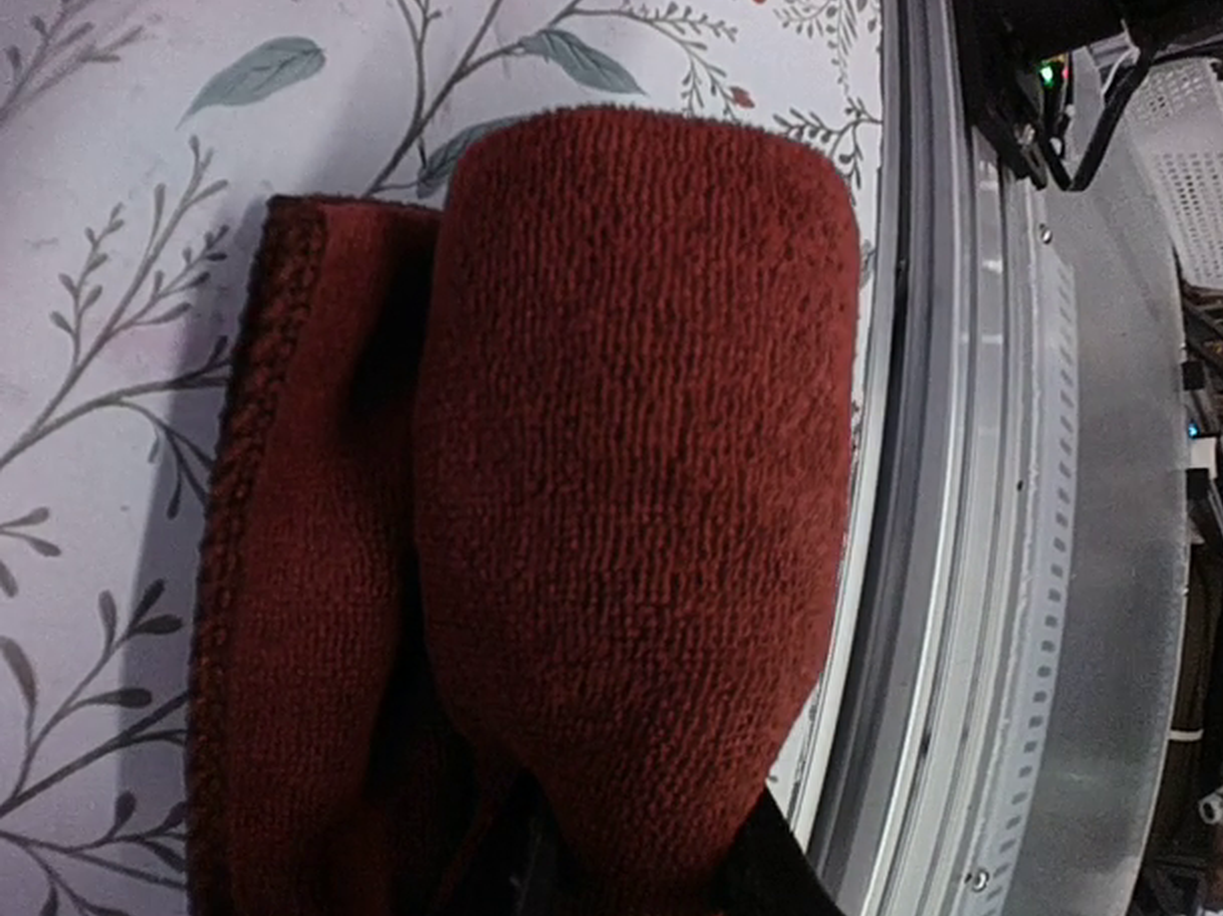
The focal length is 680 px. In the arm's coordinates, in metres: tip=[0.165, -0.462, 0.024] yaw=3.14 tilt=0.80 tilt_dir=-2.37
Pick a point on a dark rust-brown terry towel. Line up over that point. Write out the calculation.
Dark rust-brown terry towel: at (529, 493)
Spot straight below the gripper: (639, 784)
Offset right in the picture ≈ -0.024 m
Offset up in the picture ≈ 0.044 m
Picture right, in the arm's axes = (cos(yaw), sin(yaw)) = (cos(3.14), sin(3.14)) = (-1.000, 0.002)
Picture up, in the arm's axes = (-sin(yaw), cos(yaw)) = (-0.002, -1.000)
Move = offset right · picture right + offset up · picture up = -0.024 · (-1.000, 0.002) + 0.044 · (-0.002, -1.000) = (0.024, -0.044) m
Target = tip + move = (0.165, -0.462) + (0.024, -0.044) = (0.189, -0.506) m
Length of the move = √(0.024² + (-0.044)²) = 0.050 m
Lined up to begin with (within 0.02 m)? 0.050 ≥ 0.02, so no
